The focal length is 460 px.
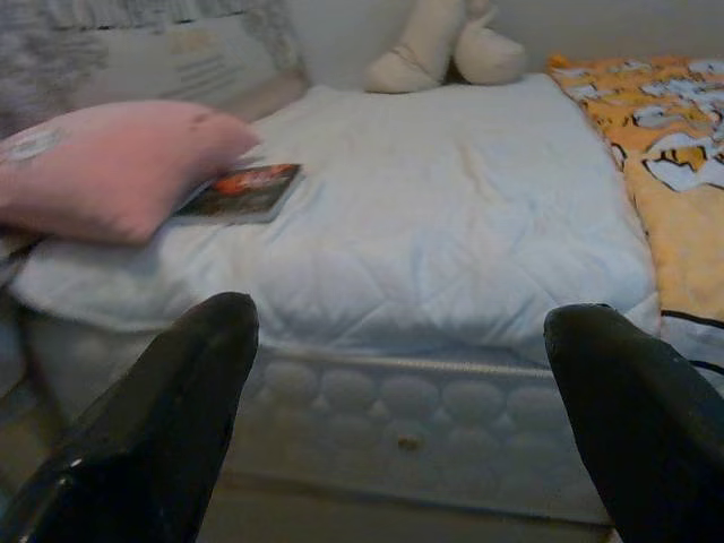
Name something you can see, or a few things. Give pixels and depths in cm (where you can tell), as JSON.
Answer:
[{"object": "grey patterned cushion", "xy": [68, 55], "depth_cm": 76.9}, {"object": "cream plush toy", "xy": [446, 46]}]

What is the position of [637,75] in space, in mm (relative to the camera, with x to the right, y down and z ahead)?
(715, -520, 1186)

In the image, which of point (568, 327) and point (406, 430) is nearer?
point (568, 327)

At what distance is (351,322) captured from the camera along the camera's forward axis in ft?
1.576

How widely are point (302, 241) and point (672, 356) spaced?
49.0 centimetres

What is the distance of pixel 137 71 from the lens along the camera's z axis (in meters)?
0.897

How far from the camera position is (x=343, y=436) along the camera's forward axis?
53.8cm

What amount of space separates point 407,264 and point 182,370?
440 millimetres

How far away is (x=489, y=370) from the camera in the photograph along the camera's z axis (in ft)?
1.489

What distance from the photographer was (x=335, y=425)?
534 millimetres

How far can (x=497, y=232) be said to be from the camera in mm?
527

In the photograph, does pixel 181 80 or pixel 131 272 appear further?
pixel 181 80

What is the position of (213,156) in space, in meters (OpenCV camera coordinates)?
(-0.238, -0.180, 0.707)

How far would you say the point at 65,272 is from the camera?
54.4 cm

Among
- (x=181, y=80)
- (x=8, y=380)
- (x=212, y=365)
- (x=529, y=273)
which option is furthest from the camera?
(x=181, y=80)

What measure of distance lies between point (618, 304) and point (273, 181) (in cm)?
49.2

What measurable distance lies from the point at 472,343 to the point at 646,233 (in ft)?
0.762

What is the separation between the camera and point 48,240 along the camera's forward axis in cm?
56.8
